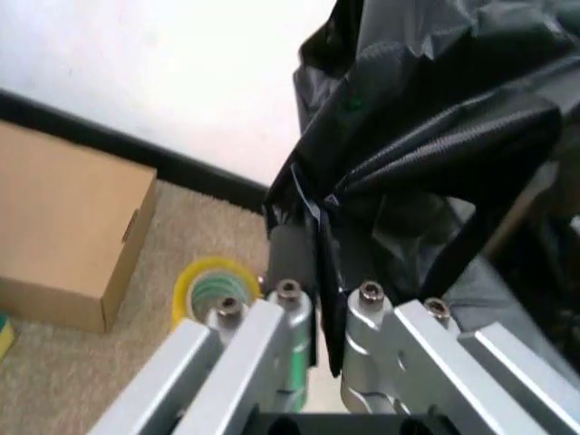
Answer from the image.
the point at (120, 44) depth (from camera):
15.5 inches.
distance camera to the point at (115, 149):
17.5 inches.
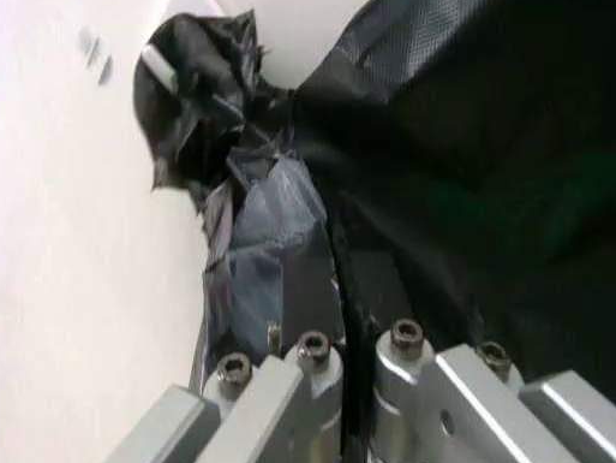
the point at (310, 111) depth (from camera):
5.7 inches.
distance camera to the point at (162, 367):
9.9 inches.
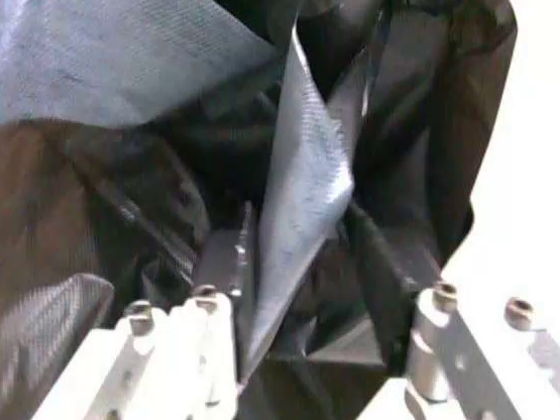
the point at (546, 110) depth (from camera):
8.9 inches.
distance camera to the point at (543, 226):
8.8 inches.
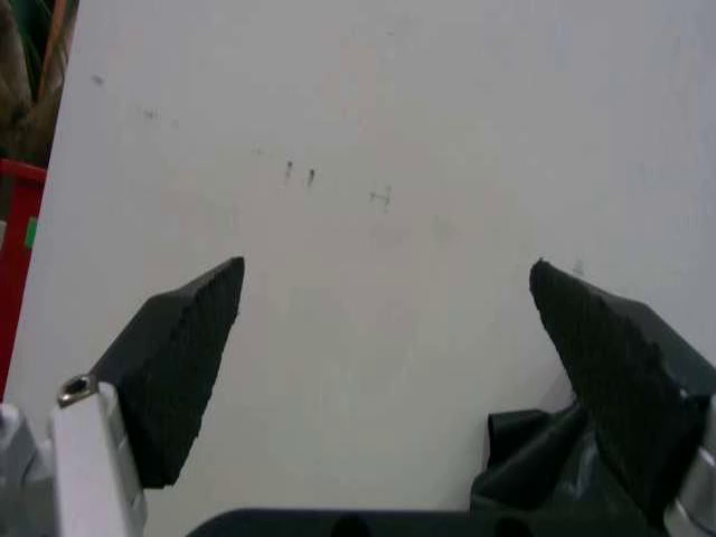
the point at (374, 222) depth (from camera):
18.6 inches.
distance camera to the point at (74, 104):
17.8 inches.
